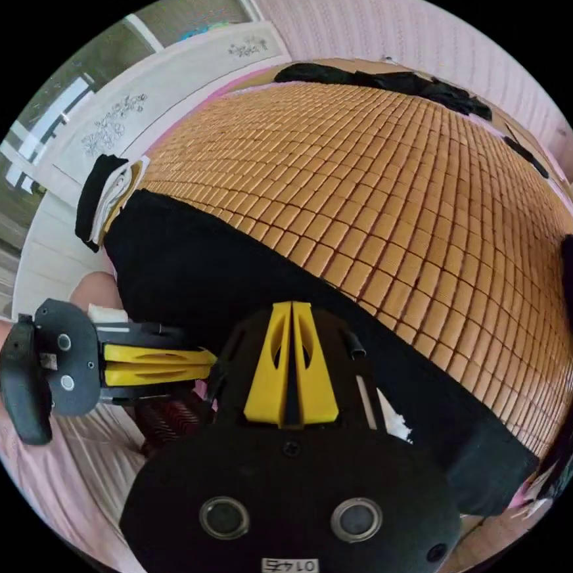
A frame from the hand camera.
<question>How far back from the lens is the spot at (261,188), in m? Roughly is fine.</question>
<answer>approx. 0.31 m</answer>
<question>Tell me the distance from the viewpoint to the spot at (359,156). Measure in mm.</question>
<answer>approx. 290 mm</answer>
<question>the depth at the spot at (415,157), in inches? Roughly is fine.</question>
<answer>approx. 10 in</answer>
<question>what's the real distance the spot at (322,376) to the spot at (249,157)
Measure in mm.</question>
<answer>approx. 456 mm</answer>
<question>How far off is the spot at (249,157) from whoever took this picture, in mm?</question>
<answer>approx. 365 mm</answer>
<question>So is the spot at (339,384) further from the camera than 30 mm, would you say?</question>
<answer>yes</answer>
